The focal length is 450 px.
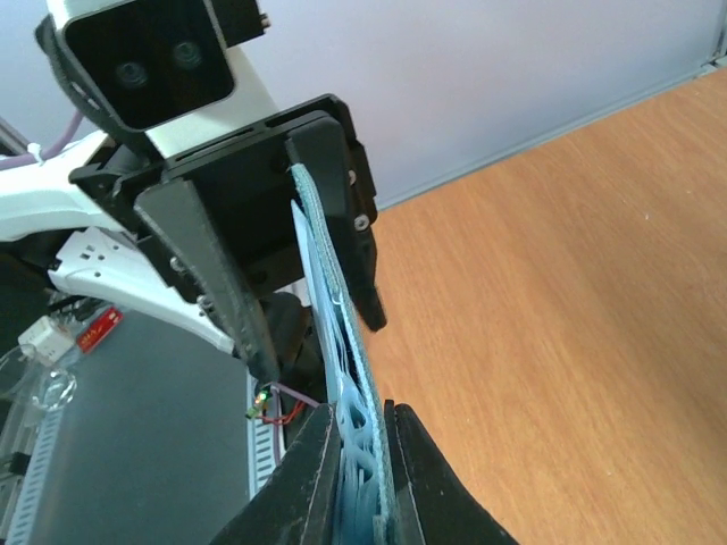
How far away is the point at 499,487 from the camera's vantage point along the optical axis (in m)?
0.433

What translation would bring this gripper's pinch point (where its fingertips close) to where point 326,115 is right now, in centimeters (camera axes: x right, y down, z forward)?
(-1.3, -9.2, 7.4)

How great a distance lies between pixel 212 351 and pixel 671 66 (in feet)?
2.794

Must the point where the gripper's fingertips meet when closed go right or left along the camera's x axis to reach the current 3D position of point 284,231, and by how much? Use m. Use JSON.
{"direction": "left", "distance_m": 0.033}

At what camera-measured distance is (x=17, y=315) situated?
0.884m

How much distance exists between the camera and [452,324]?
559 millimetres

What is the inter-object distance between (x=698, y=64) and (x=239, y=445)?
0.904 m

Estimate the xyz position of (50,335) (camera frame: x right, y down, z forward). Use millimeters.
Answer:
(-536, 115, 764)

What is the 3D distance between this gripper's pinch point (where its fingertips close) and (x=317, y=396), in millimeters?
476

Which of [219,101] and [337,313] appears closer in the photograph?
[337,313]

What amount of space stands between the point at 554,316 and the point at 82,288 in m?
0.514

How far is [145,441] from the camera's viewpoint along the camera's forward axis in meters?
0.617

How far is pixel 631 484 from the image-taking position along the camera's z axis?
1.300 ft

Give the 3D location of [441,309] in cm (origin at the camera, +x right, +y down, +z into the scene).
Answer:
(10.4, 5.2, 57.7)

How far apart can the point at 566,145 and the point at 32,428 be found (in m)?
0.951

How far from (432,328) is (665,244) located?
11.42 inches

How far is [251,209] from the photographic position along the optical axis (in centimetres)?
18.1

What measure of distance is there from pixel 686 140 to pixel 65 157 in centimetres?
71.3

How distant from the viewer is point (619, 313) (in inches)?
19.29

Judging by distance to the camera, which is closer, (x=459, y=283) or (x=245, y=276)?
(x=245, y=276)

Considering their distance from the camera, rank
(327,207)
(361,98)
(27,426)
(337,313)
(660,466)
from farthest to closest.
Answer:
(27,426), (361,98), (660,466), (327,207), (337,313)

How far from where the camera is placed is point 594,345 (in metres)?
0.480

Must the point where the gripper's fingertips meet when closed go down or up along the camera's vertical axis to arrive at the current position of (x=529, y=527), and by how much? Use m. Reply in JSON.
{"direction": "down", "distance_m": 0.203}

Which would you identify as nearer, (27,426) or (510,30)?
(510,30)

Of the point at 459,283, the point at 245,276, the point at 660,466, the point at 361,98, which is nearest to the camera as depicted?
the point at 245,276

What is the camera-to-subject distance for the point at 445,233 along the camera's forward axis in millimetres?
652

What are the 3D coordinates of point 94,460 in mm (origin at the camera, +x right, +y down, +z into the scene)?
(-378, 272, 629)
